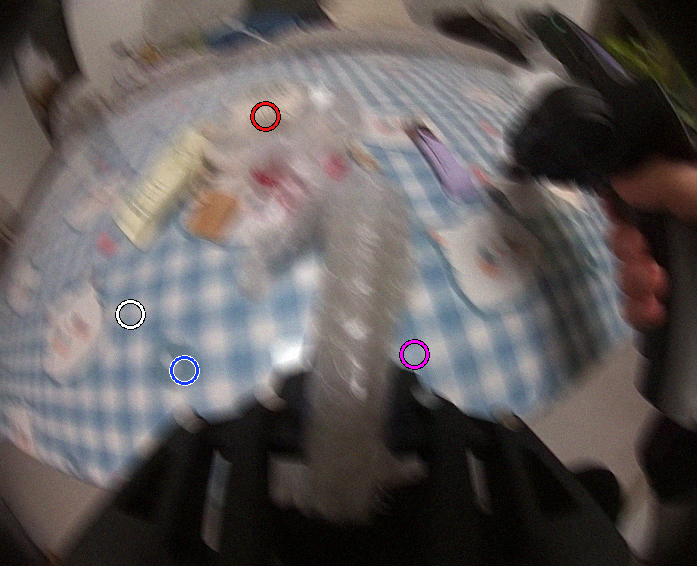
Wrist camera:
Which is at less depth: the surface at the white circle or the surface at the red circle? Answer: the surface at the white circle
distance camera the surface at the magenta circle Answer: 13.6cm
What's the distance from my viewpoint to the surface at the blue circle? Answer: 12.6cm
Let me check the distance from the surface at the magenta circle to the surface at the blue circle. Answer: 12.9cm
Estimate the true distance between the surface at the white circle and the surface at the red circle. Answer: 17.7cm
